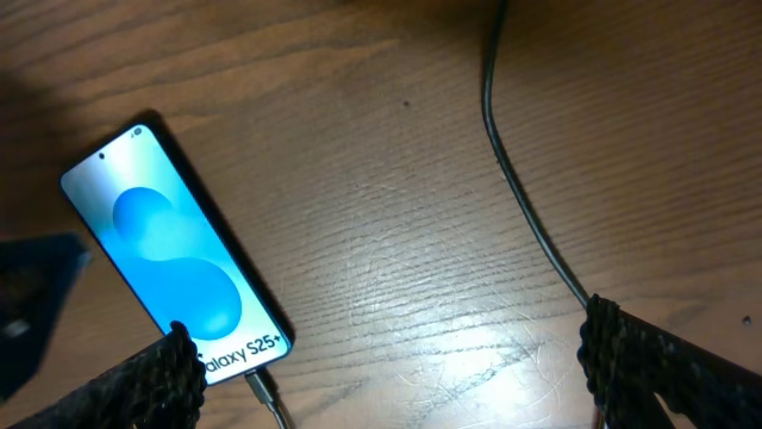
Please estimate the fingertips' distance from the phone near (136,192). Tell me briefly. About 186 millimetres from the phone.
